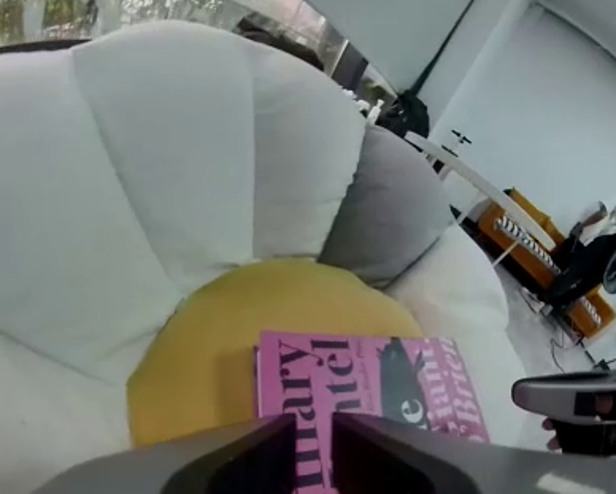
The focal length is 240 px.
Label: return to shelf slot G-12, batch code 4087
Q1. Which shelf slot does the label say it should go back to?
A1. The label says it goes back to shelf slot G-12.

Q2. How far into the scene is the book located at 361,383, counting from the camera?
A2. Approximately 17.2 centimeters

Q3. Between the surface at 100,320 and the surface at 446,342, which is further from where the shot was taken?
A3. The surface at 446,342

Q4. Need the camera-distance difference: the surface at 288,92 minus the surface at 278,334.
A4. Approximately 16.5 centimeters

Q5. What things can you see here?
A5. I can see a pink book, a padded white, grey and yellow cushion, a white table behind it, and parts of a gripper at the edge.

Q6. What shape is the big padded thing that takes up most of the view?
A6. It is shaped like a flower, with puffy petals around a round middle.

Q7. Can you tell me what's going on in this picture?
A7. A pink book with a dark animal figure on its cover rests on a flower-shaped cushion in a bright room, seen from just behind a gripper.

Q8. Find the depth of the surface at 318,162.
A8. Approximately 36.8 centimeters

